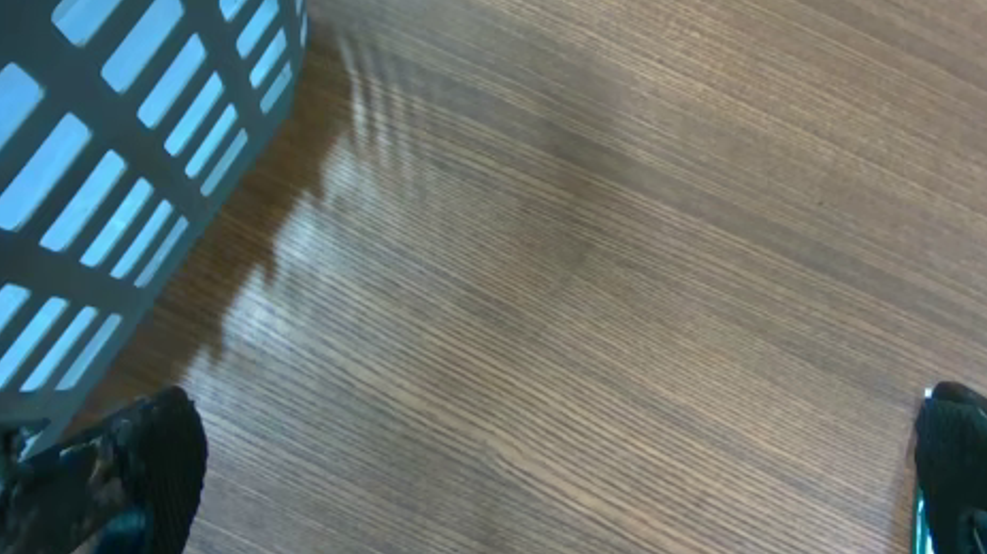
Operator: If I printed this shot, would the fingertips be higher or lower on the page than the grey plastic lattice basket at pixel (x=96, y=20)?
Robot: lower
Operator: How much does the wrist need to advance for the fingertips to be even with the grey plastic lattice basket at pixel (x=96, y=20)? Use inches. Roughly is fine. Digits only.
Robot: 3
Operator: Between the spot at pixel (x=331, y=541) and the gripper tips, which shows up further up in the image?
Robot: the gripper tips
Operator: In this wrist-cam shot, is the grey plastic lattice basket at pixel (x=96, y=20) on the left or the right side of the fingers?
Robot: left
